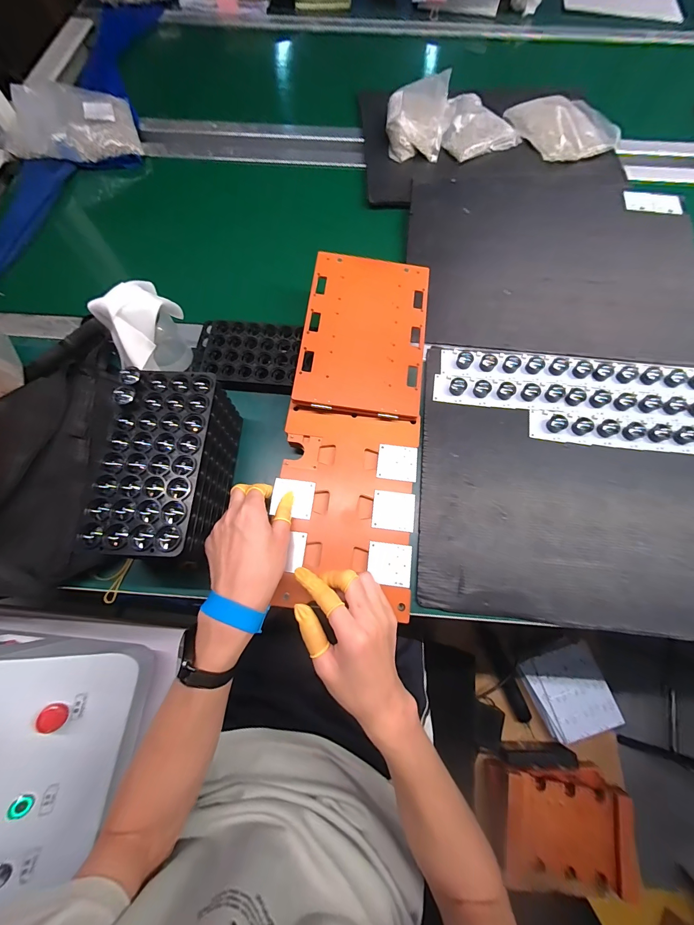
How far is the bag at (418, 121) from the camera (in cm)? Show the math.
Endpoints: (442, 71), (435, 162)
Actual span ≈ 17.5 cm
Span in pixels = sqrt((442 - 435)^2 + (162 - 71)^2) = 91 px
Focal length ≈ 330 px
Distance from the camera = focal length * actual span / span in pixels = 330 * 17.5 / 91 = 63.5 cm
